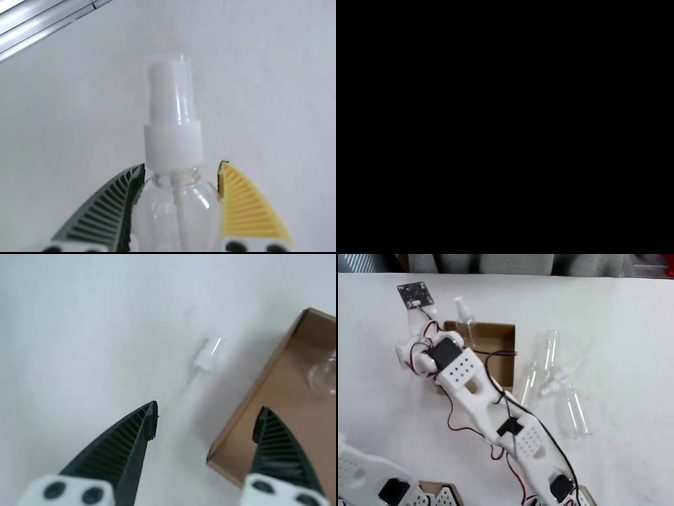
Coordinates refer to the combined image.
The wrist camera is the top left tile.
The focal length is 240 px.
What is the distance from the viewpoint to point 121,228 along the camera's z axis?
105 millimetres

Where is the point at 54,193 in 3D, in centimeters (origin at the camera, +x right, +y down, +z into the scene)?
(-12.0, 7.0, 24.9)

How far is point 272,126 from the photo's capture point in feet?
0.85

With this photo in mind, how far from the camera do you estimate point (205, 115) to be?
26.4 centimetres

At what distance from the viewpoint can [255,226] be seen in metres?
0.10

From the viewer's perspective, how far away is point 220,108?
26.6 centimetres

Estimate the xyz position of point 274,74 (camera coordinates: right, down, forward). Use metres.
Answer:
(0.121, -0.060, 0.273)

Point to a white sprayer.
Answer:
[172,137]

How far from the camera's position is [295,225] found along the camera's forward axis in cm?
23.2

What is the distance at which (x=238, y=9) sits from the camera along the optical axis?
29.4 cm

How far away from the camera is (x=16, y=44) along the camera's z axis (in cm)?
28.7

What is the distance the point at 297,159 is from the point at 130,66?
8.30 inches

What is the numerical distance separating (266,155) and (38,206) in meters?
0.24

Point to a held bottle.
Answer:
(176,210)

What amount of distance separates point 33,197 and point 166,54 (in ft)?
0.70

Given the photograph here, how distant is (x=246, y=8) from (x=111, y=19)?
0.17 meters
